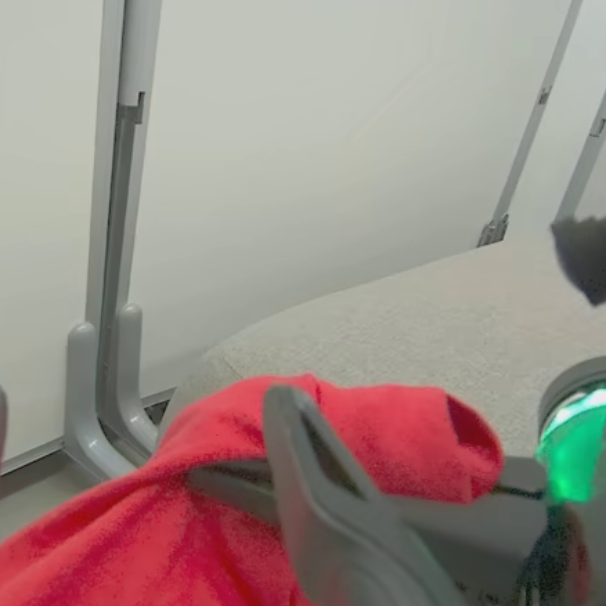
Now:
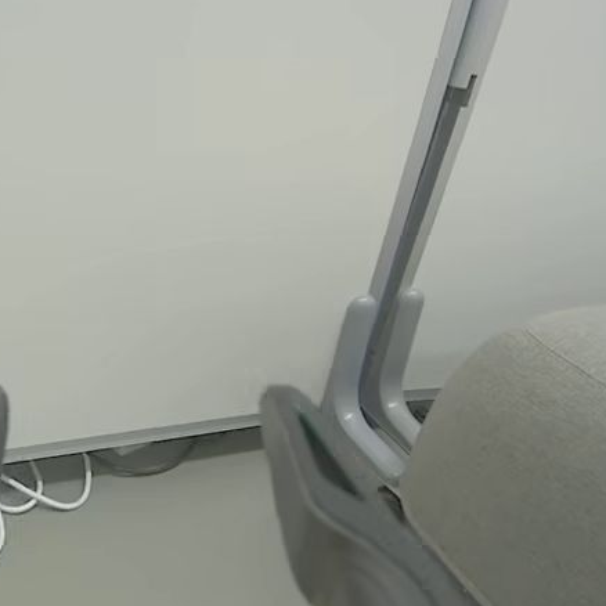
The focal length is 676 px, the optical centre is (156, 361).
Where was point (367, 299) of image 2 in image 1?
[85, 326]
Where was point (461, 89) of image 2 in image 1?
[132, 106]
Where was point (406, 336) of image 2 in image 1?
[132, 351]
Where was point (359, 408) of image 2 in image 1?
[101, 430]
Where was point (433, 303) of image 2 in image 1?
[150, 314]
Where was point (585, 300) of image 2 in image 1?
[290, 279]
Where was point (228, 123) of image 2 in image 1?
out of view
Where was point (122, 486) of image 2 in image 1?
out of view
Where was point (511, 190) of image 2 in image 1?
[201, 194]
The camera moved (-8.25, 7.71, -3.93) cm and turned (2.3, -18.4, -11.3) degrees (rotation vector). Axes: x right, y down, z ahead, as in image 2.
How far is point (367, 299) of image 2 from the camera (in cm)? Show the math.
In image 1: (85, 326)
Lens distortion: small
With the camera's turn undone = (85, 326) rotated by (-2.3, 18.4, 11.3) degrees = (309, 361)
Disparity in y = 361 - 299 = 62 px
Pixels from centre = 361 - 361 = 0 px
Depth = (focal length * move down - pixels from centre * move ahead) / disparity = (676 * 7.71 - 0 * (-3.93)) / 62 = (5211.96 - 0) / 62 = 5211.96 / 62 = 84.1 cm
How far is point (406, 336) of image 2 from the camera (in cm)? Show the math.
In image 1: (132, 351)
Lens distortion: small
With the camera's turn undone = (132, 351) rotated by (-2.3, 18.4, 11.3) degrees = (353, 396)
Disparity in y = 396 - 336 = 60 px
Pixels from centre = 396 - 361 = 35 px
Depth = (focal length * move down - pixels from centre * move ahead) / disparity = (676 * 7.71 - 35 * (-3.93)) / 60 = (5211.96 - (-137.55)) / 60 = 5349.51 / 60 = 89.2 cm
